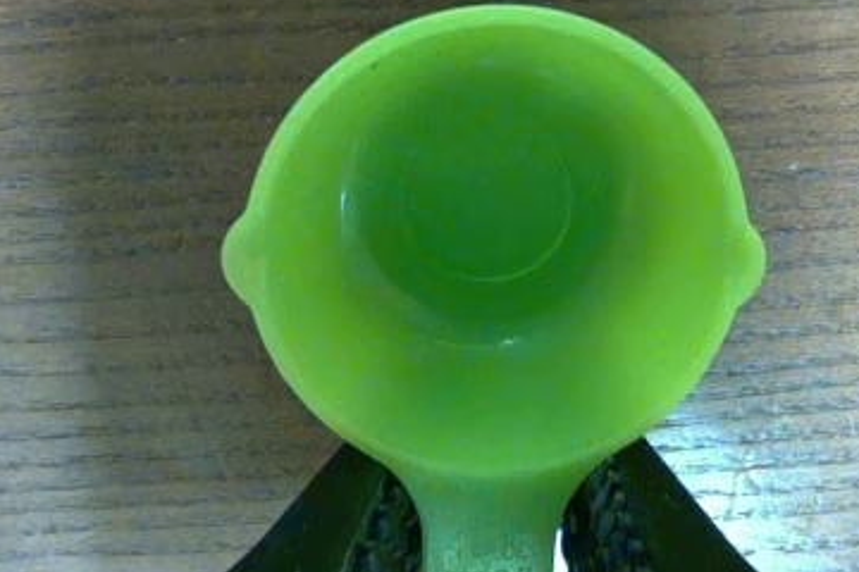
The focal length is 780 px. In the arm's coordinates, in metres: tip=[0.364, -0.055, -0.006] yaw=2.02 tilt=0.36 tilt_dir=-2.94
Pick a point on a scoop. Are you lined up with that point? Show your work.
Scoop: pixel (497, 251)
Spot straight below the gripper: (492, 456)
Offset right in the image ≈ 0.001 m
Offset up in the image ≈ 0.026 m
Image right, in the arm's axes = (cos(yaw), sin(yaw)) = (cos(2.02), sin(2.02)) = (-0.434, 0.901)
Image up, in the arm's axes = (-sin(yaw), cos(yaw)) = (-0.901, -0.434)
Move = offset right × image right + offset up × image up = 0.001 × (-0.434, 0.901) + 0.026 × (-0.901, -0.434) = (-0.024, -0.010) m
Target = tip + move = (0.364, -0.055) + (-0.024, -0.010) = (0.340, -0.065) m
Distance to move = √((-0.024)² + (-0.010)²) = 0.026 m
Lined up (within 0.02 m)? 0.026 ≥ 0.02, so no
